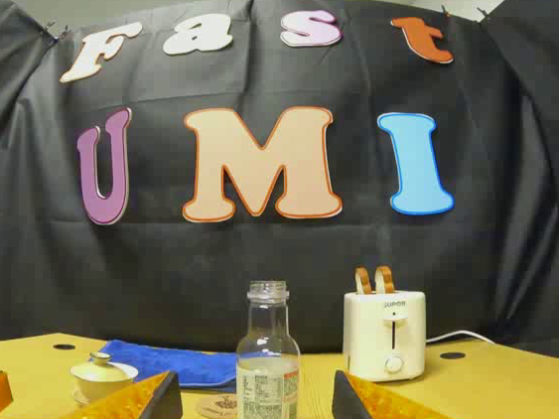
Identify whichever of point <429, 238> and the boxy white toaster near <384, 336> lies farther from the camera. point <429, 238>
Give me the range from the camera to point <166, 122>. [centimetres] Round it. 78
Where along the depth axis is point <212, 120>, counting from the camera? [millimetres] 762
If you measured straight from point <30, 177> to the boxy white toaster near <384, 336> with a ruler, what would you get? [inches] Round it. 42
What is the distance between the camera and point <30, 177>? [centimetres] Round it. 76
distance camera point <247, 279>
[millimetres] 701
